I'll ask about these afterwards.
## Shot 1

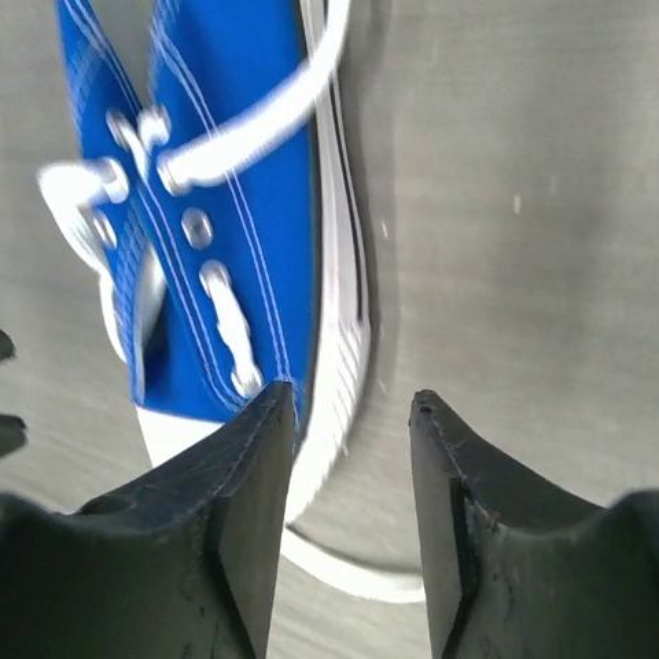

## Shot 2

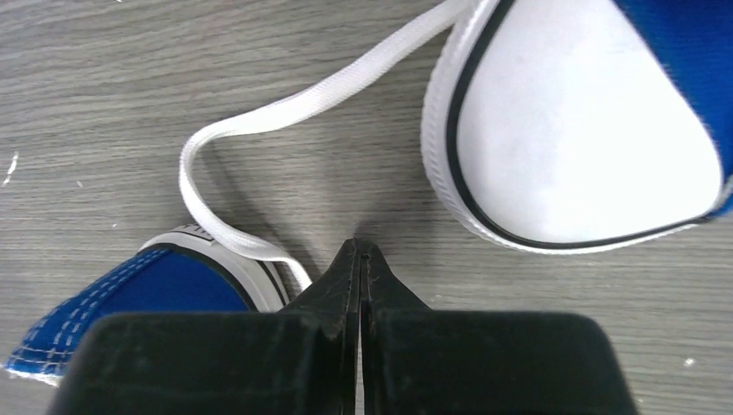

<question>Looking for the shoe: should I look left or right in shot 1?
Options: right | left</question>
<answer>left</answer>
